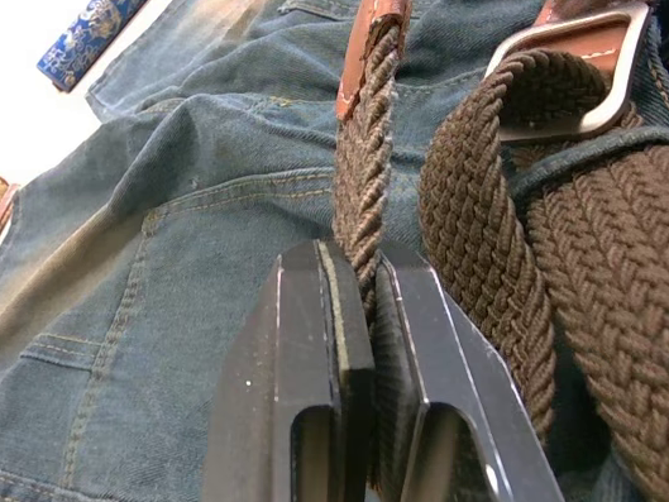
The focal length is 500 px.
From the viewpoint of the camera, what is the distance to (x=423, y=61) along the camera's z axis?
0.656ft

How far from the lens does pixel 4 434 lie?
23.5cm

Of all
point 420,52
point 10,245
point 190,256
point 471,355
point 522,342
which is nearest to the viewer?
point 471,355

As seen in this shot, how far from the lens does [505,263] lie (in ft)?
0.327

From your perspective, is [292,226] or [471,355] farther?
[292,226]

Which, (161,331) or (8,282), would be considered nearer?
(161,331)

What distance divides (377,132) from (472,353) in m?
0.039

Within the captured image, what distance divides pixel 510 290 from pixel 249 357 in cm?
5.7

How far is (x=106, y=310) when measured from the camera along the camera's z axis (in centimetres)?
25.4

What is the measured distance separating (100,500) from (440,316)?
0.607 ft

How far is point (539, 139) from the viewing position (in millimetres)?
120

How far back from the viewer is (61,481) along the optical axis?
0.671ft

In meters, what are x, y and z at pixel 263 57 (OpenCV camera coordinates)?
(-0.039, -0.106, 0.270)

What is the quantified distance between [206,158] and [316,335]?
0.646 feet

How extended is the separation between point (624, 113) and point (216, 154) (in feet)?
0.567

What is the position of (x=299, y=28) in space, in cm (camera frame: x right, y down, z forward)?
(-1.9, -12.0, 26.6)

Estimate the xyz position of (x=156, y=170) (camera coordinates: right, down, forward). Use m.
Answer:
(-0.095, -0.043, 0.259)

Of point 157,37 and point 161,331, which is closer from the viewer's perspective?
point 161,331

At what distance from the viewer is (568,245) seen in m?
0.101

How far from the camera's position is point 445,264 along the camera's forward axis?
0.107 m

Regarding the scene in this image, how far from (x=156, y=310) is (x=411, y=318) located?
19.4 cm

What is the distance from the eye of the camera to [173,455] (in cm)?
18.4

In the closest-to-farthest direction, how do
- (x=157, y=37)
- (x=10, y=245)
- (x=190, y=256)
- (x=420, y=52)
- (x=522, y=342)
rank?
(x=522, y=342) < (x=420, y=52) < (x=190, y=256) < (x=10, y=245) < (x=157, y=37)
